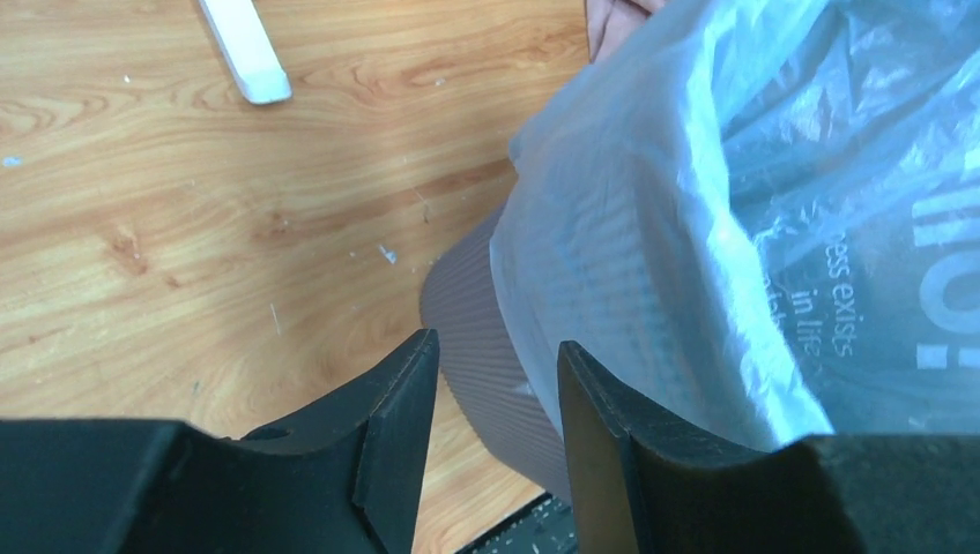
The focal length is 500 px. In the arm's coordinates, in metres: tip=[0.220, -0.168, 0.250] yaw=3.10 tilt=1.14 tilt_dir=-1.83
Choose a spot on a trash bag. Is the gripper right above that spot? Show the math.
Trash bag: pixel (736, 239)
Spot straight below the gripper: (363, 369)
Error right in the image ≈ 0.036 m
Error up in the image ≈ 0.022 m
Image right, in the arm's axes = (cos(yaw), sin(yaw)) = (cos(3.10), sin(3.10)) = (-0.999, 0.042)
Image up, in the arm's axes = (-sin(yaw), cos(yaw)) = (-0.042, -0.999)
Move = error right * image right + error up * image up = 0.036 * (-0.999, 0.042) + 0.022 * (-0.042, -0.999) = (-0.037, -0.020) m
Target = tip + move = (0.220, -0.168) + (-0.037, -0.020) = (0.183, -0.188) m
Distance to move = sqrt((-0.037)^2 + (-0.020)^2) = 0.042 m
Lined up (within 0.02 m)? 0.042 >= 0.02, so no
